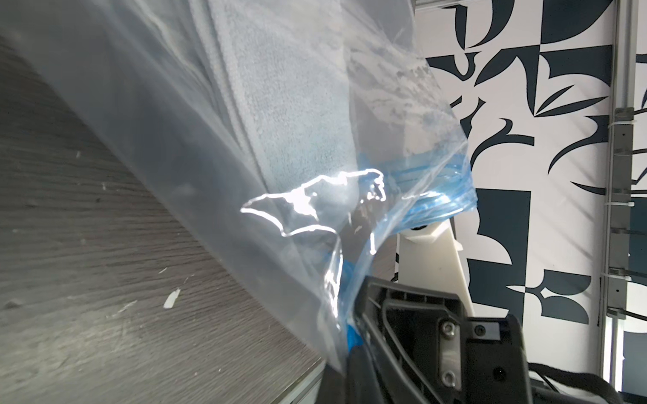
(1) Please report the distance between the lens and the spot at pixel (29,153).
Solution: 12.0 centimetres
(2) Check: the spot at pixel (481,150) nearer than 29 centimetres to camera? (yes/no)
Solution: No
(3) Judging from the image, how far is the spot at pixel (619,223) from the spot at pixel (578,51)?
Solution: 36.7 centimetres
